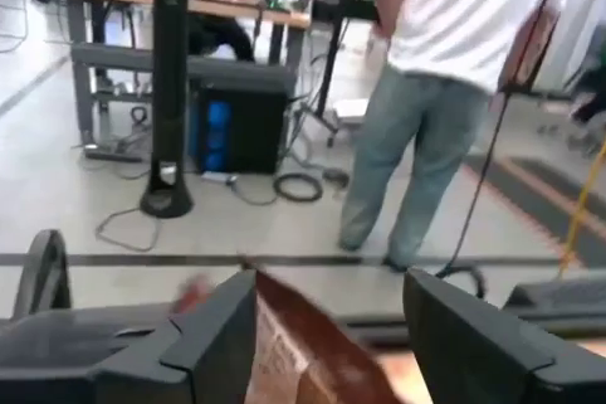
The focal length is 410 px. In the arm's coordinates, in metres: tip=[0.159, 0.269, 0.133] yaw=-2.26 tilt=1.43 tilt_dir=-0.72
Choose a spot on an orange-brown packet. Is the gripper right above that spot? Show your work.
Orange-brown packet: pixel (306, 368)
Spot straight below the gripper: (306, 364)
Gap right in the picture ≈ 0.001 m
Gap up in the picture ≈ 0.001 m
Picture right, in the arm's axes = (cos(yaw), sin(yaw)) = (cos(-2.26), sin(-2.26)) = (-0.636, -0.772)
Picture up, in the arm's axes = (-sin(yaw), cos(yaw)) = (0.772, -0.636)
Move = gap right * picture right + gap up * picture up = 0.001 * (-0.636, -0.772) + 0.001 * (0.772, -0.636) = (0.000, -0.001) m
New position = tip + move = (0.159, 0.269) + (0.000, -0.001) = (0.159, 0.268) m
Length of the move = sqrt(0.000^2 + (-0.001)^2) = 0.001 m
Lined up (within 0.02 m)? 0.001 < 0.02, so yes
